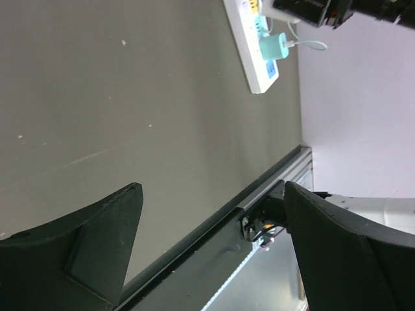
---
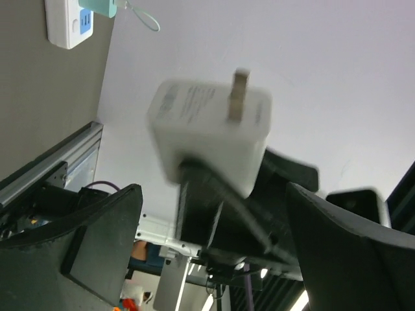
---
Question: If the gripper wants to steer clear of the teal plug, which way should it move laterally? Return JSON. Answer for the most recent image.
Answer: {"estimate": "right"}

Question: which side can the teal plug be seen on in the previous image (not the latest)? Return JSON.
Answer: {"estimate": "right"}

